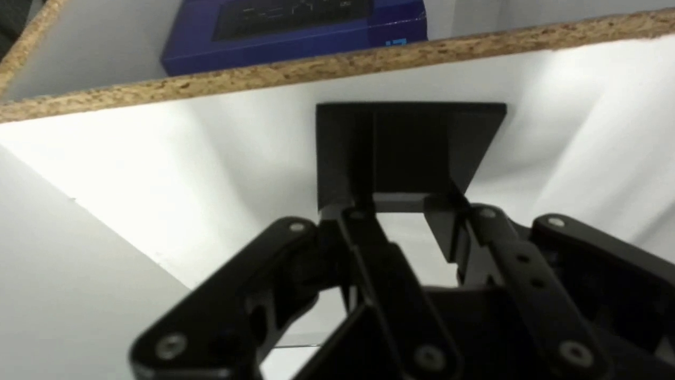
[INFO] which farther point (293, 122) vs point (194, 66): point (194, 66)
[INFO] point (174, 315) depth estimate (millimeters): 83
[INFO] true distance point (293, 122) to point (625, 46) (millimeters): 112
